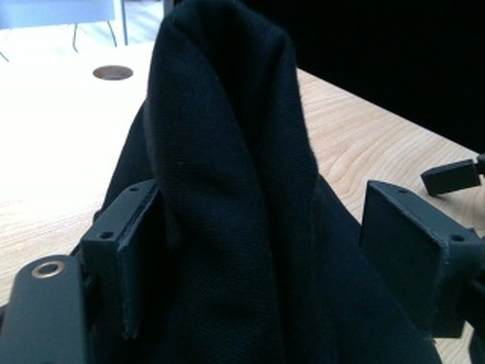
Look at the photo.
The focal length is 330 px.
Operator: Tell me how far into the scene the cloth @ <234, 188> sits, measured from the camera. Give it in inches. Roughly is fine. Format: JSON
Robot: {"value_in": 3}
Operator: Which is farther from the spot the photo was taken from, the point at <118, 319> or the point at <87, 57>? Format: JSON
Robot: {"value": "point at <87, 57>"}
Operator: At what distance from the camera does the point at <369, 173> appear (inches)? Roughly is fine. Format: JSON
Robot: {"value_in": 12}
